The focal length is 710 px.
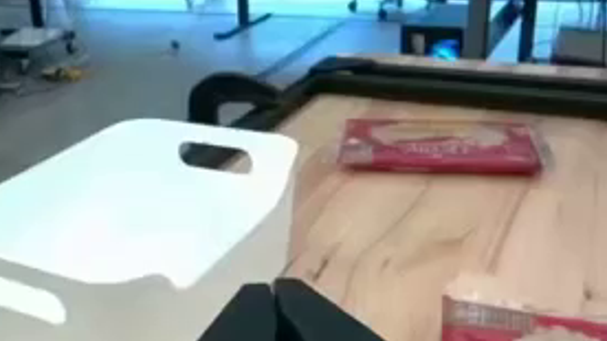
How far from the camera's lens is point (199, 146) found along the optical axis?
20.02 inches

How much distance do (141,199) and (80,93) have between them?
10.778ft

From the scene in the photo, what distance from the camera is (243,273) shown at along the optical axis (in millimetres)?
397

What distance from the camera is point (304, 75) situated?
832mm

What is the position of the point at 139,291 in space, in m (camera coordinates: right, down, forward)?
(-0.074, 0.055, 0.314)

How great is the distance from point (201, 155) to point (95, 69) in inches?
148.16

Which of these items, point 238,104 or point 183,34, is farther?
point 183,34

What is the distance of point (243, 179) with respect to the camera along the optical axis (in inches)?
18.38

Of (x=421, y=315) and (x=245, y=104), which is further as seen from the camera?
(x=245, y=104)

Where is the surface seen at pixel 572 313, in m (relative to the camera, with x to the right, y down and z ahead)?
(0.151, 0.082, 0.429)

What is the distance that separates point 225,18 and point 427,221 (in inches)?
179.58

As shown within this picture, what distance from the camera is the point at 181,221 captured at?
0.496 metres

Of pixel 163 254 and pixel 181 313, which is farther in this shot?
pixel 163 254

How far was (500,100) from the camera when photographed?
0.766 m

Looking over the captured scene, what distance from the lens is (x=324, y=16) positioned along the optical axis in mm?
4874

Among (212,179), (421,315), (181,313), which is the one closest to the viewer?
(181,313)

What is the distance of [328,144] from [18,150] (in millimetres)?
2495

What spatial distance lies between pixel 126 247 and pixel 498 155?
1.057 feet

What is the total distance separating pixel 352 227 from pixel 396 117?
0.245 meters

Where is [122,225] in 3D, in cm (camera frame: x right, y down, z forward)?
(-12.9, 3.9, 49.4)

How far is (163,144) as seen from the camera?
0.490m

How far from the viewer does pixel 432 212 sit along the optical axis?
55.2 centimetres

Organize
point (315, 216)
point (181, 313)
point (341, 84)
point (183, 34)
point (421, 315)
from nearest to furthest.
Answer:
point (181, 313), point (421, 315), point (315, 216), point (341, 84), point (183, 34)
